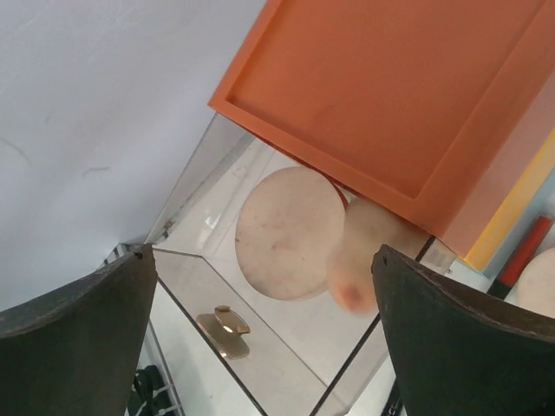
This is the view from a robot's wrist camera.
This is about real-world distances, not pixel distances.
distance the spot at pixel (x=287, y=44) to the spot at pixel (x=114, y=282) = 0.164m
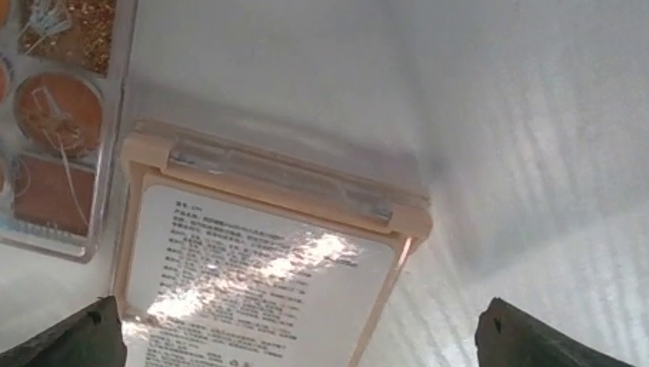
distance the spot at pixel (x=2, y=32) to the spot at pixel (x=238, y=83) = 0.047m
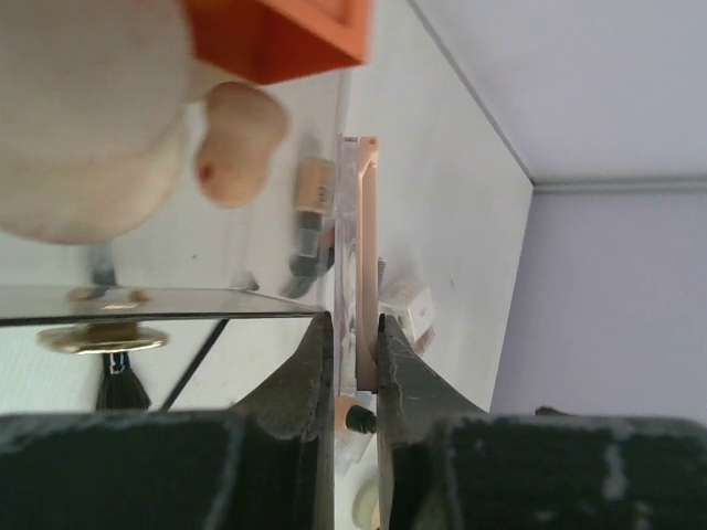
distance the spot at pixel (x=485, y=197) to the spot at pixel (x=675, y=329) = 0.408m
